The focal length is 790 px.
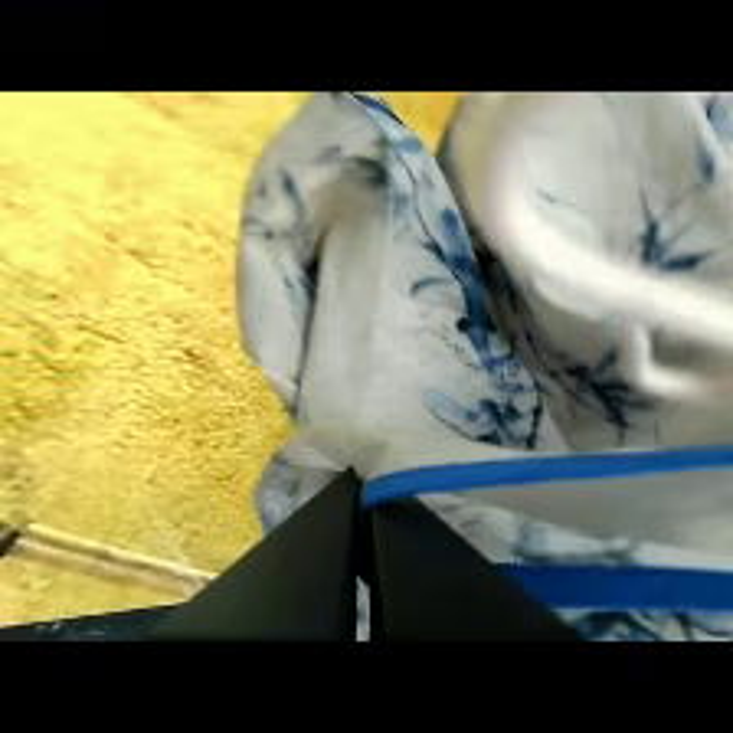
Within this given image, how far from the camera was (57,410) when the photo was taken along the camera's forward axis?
0.220m

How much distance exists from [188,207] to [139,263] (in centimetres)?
2.1

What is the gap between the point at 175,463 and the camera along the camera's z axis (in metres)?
0.238

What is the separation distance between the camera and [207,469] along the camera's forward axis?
0.243 m

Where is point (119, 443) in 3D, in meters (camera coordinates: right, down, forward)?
(-0.065, 0.019, 0.229)

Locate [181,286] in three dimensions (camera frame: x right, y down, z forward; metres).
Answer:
(-0.047, -0.027, 0.230)

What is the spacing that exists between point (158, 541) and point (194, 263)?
0.279ft

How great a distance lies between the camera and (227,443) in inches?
9.64

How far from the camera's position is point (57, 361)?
0.713 ft

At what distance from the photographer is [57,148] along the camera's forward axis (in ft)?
0.681

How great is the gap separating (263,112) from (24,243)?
0.077 meters

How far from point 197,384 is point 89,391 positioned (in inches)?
1.24

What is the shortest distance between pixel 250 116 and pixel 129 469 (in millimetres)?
110

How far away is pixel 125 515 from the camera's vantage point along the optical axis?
0.768 ft

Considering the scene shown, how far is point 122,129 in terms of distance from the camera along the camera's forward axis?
0.214 m

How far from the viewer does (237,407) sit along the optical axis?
244 mm

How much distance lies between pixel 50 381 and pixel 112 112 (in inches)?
2.96

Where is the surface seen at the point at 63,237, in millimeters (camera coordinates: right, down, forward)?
(-75, -38, 212)
